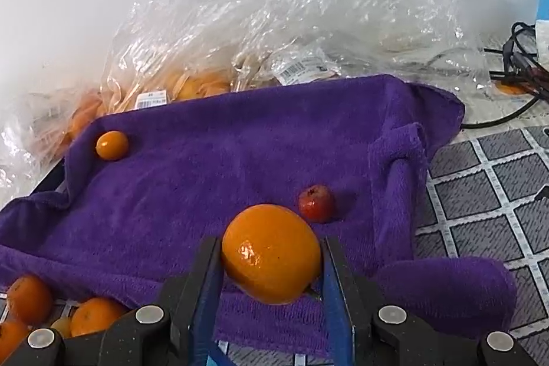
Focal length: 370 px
Q: Looking at a see-through print of this image from behind, is the red fruit located at <316, 203> to the right or left of the small orange located at <112, 145>?
A: left
Q: Suppose a cable pulls the small orange located at <112, 145> and the red fruit located at <316, 203> toward the lens at the same speed. Does the small orange located at <112, 145> arrive first?
A: no
Q: Counting pixel columns from the left edge, does the small orange located at <112, 145> come after the middle column?
A: no
Q: If they were matching objects, which would take up fewer pixels in this wrist-camera shot, the small orange located at <112, 145> or the red fruit located at <316, 203>?
A: the small orange
